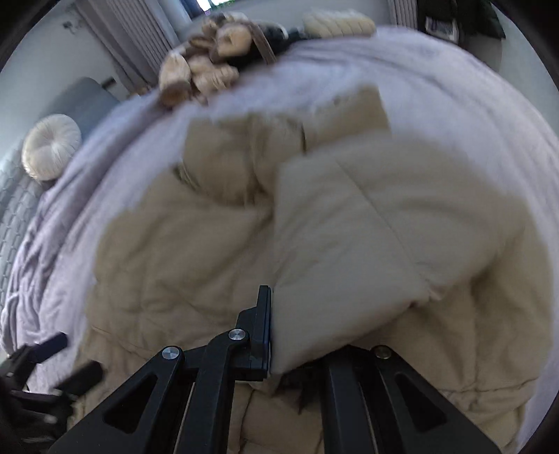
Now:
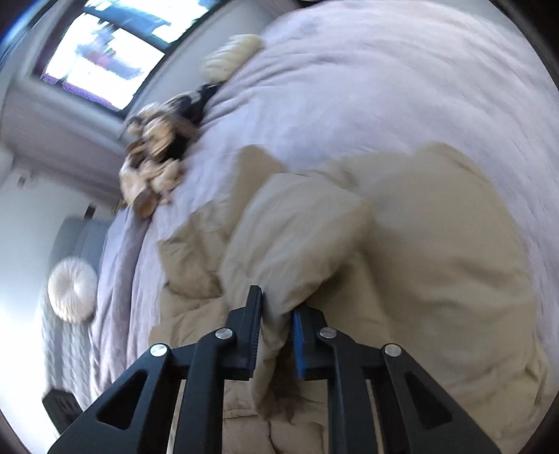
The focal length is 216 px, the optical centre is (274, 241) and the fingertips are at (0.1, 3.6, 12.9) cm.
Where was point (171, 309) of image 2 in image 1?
[167, 198]
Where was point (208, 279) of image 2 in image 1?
[245, 182]
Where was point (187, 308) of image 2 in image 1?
[191, 204]
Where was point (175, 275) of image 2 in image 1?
[199, 161]
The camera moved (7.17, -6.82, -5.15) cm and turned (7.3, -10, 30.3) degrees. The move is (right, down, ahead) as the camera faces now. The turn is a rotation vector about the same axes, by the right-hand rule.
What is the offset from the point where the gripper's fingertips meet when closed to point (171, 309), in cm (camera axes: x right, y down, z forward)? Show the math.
Match in image 1: (167, 198)
Lens distortion: too large to triangulate
Depth ≈ 29.7 cm
Right of the camera ≈ -16.0 cm
Down from the camera ≈ 10.6 cm
Offset = (right, down, depth) − fingertips = (-16.0, 10.6, 29.7) − (0.1, 3.6, 12.9) = (-16.1, 7.0, 16.8) cm
Would closing now pinch that exact spot? no
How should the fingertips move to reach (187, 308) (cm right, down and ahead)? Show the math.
Match in image 1: (191, 204)
Lens distortion: too large to triangulate
Depth ≈ 28.1 cm
Right of the camera ≈ -12.4 cm
Down from the camera ≈ 9.7 cm
Offset = (right, down, depth) − fingertips = (-12.4, 9.7, 28.1) − (0.1, 3.6, 12.9) = (-12.5, 6.1, 15.2) cm
Would closing now pinch that exact spot? no
